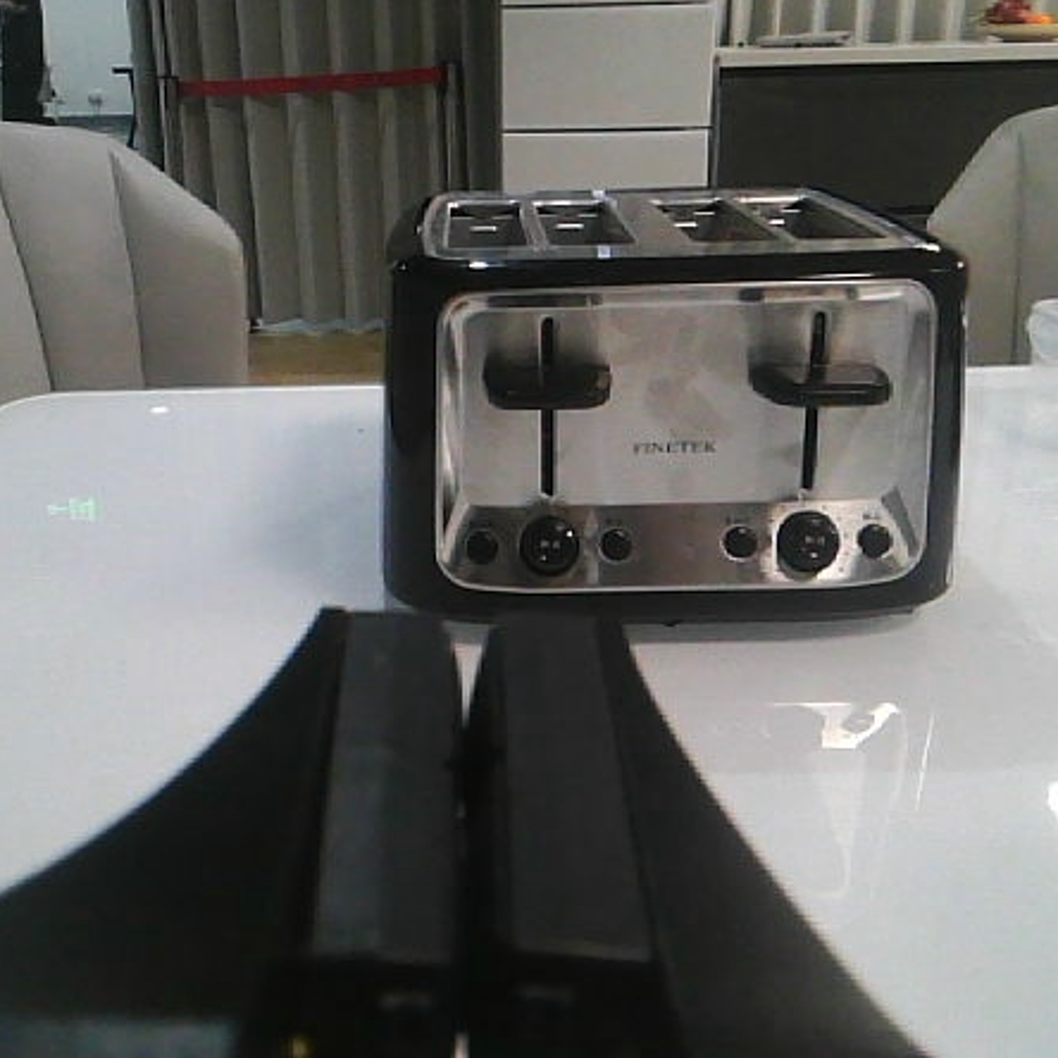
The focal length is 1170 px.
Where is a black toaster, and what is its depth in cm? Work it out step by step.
Position in the image: (673, 403)
Edges: (387, 405), (959, 405)
Span in pixels = 959 - 387 = 572 px
Real span ~ 24.7 cm
Depth = focal length * real span / span in pixels = 1170 * 24.7 / 572 = 50.5 cm
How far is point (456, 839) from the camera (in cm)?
8.3
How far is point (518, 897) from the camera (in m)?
0.076
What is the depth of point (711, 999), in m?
0.067
